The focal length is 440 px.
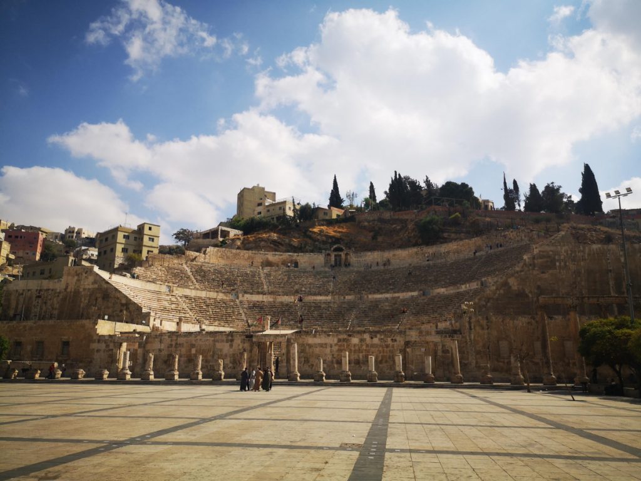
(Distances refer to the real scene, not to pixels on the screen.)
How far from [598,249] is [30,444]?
128ft

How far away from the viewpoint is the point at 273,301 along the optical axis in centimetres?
4538

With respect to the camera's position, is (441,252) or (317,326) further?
(441,252)

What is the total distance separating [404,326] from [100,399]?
2471cm

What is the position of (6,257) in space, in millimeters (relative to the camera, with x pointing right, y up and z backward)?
(-49334, -2607, -69625)

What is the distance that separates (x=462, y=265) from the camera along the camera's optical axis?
4597 cm

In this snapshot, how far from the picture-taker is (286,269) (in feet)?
174

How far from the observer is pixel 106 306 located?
3516 centimetres

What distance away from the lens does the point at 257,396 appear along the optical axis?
17.7 m

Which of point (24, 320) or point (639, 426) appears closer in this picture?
point (639, 426)

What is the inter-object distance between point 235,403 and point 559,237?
1295 inches

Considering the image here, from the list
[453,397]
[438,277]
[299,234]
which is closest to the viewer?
[453,397]

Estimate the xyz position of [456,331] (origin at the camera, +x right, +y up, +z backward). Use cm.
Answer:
(924, -617, -3022)

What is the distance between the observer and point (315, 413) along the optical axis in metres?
12.5

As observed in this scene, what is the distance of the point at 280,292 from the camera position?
47625 millimetres

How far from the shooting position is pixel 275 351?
31484 mm

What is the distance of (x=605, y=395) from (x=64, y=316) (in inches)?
1469

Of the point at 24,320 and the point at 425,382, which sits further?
the point at 24,320

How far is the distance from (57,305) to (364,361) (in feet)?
84.8

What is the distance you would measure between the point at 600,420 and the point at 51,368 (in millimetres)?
28039

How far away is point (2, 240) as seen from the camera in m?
68.1

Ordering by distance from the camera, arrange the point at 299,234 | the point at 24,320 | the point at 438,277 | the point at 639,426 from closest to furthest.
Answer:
the point at 639,426
the point at 24,320
the point at 438,277
the point at 299,234

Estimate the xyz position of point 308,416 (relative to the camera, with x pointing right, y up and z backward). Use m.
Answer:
(-0.33, -4.68, -11.80)
